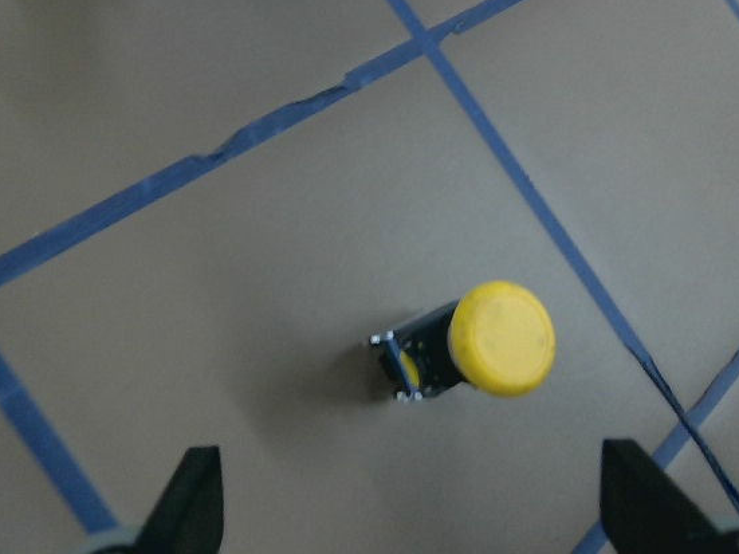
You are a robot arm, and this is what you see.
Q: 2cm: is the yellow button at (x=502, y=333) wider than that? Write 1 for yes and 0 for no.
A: 1
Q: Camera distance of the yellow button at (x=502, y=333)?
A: roughly 20.3cm
